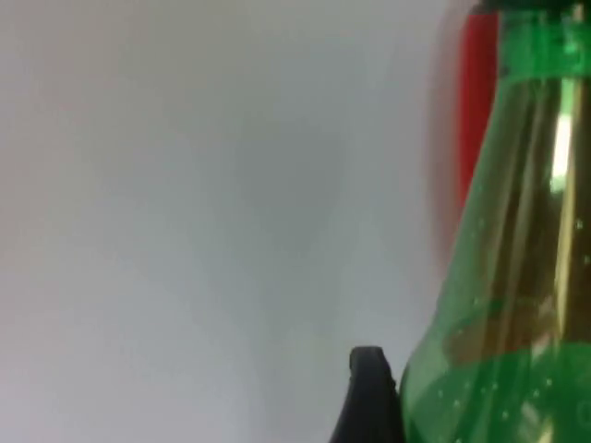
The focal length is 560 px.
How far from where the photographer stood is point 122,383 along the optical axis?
0.849 feet

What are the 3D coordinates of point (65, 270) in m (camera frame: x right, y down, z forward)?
(-0.103, 0.017, 0.251)

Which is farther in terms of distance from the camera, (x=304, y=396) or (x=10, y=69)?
(x=304, y=396)

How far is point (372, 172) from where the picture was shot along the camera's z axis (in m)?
0.270

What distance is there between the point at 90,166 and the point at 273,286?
9.8 centimetres

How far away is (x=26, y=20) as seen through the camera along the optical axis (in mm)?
239

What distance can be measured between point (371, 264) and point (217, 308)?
77 millimetres

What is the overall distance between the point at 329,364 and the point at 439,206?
0.307ft

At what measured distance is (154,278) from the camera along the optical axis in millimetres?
258

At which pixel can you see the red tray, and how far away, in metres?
(479,101), 0.252 metres

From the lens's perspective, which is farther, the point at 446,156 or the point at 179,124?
the point at 446,156

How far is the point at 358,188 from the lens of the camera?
0.270 m

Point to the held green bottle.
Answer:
(516, 257)

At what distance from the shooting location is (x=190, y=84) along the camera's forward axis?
253mm

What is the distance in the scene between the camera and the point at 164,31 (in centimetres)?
24.8

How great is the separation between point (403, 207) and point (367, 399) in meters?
0.190

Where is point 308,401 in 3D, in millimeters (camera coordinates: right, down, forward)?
(5, 82, 274)

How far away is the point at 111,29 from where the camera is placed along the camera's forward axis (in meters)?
0.245
